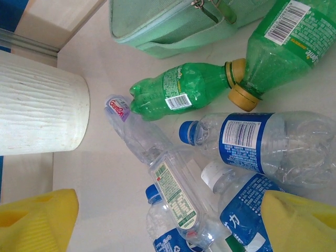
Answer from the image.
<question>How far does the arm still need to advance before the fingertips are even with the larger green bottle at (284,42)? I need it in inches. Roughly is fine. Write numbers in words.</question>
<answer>four inches</answer>
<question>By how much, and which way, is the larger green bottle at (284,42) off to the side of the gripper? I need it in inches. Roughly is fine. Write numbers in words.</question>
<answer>four inches to the right</answer>
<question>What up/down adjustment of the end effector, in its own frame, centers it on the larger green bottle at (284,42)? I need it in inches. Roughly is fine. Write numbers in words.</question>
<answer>two inches up</answer>
